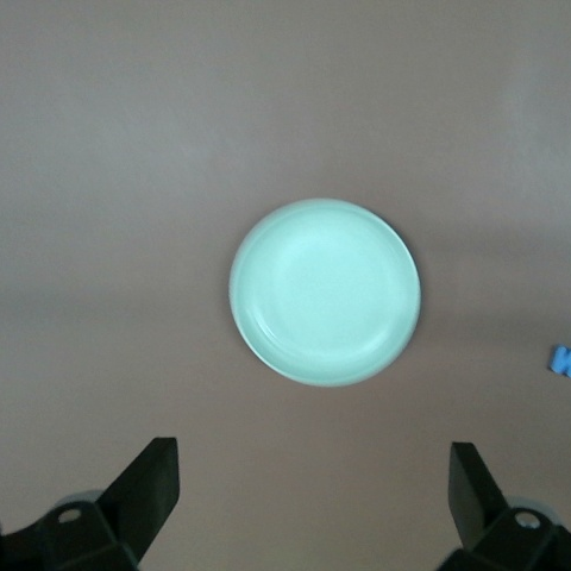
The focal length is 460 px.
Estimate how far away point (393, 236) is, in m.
0.476
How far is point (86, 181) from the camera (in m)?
0.488
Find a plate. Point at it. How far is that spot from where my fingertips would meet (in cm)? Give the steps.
Where the fingertips would meet: pixel (315, 464), depth ≈ 16.4 cm
Plate: pixel (325, 280), depth ≈ 50.9 cm
Ahead = object depth - fingertip depth = 50.9 - 16.4 = 34.5 cm
Right of the fingertips ≈ -1.0 cm
Down from the fingertips ≈ -7.4 cm
Total distance = √(ahead² + right² + down²) = √(34.5² + (-1.0)² + (-7.4)²) = 35.3 cm
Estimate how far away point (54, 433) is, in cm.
54.9
